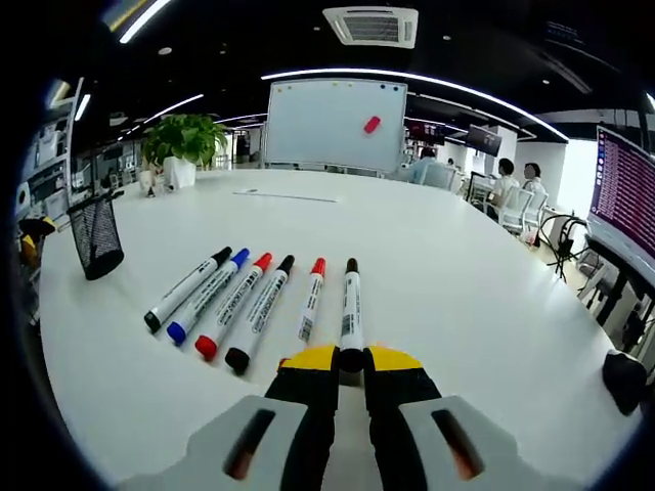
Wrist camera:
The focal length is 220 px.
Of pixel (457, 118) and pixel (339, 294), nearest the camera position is pixel (339, 294).
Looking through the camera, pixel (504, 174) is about 222 cm away.
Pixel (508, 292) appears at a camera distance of 20 cm.
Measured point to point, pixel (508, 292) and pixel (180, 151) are 91 cm apart.
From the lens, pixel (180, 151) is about 52 cm away.
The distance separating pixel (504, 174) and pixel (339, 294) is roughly 318 cm.
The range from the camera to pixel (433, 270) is 24 cm.
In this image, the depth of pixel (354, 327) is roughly 13 cm.
